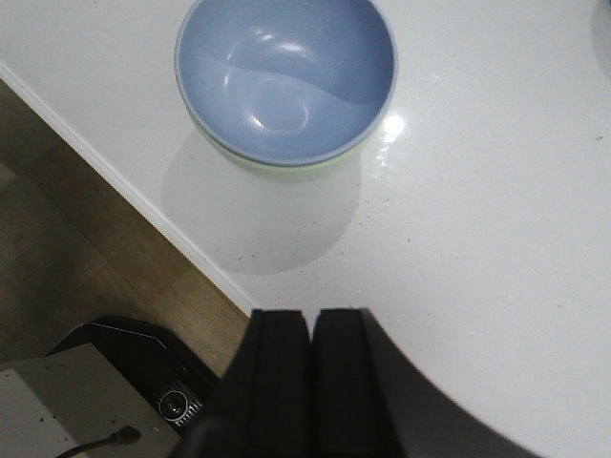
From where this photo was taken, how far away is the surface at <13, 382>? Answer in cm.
63.3
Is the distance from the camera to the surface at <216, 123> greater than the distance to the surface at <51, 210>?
no
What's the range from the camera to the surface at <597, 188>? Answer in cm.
34.0
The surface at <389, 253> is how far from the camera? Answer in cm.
32.1
